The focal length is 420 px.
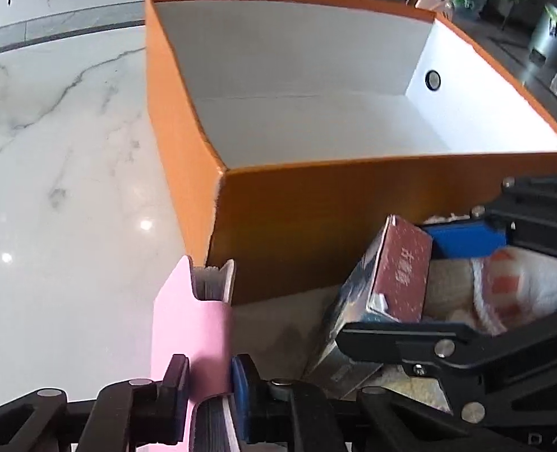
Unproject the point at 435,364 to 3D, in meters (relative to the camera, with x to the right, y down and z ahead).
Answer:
(0.054, 0.044, 0.127)

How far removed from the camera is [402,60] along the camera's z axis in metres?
0.42

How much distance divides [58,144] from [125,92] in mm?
92

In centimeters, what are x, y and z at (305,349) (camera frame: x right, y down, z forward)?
(1.8, 7.4, 24.7)

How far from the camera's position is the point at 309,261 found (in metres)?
0.24

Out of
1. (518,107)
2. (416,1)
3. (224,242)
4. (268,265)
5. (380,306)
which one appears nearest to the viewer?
(380,306)

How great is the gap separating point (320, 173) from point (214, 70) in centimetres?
22.4

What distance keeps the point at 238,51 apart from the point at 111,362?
27.5 centimetres

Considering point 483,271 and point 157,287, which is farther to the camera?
point 157,287

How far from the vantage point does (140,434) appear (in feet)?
0.29

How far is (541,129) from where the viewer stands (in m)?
0.30

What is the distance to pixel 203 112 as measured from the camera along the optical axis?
36.6 centimetres

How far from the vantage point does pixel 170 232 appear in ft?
0.92

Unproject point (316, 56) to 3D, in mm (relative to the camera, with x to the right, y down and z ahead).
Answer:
(40, -163, 381)

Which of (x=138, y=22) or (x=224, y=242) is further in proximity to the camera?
(x=138, y=22)

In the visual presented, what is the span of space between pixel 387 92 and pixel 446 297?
315 millimetres

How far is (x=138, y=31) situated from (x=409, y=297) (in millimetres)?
459

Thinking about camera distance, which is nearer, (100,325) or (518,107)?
(100,325)

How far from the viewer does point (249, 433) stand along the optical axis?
94mm

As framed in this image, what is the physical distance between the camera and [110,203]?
0.28m

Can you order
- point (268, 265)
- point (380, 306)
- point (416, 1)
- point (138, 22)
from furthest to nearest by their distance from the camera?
1. point (416, 1)
2. point (138, 22)
3. point (268, 265)
4. point (380, 306)

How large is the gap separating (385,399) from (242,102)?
340 millimetres

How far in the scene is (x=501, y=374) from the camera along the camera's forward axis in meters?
0.11
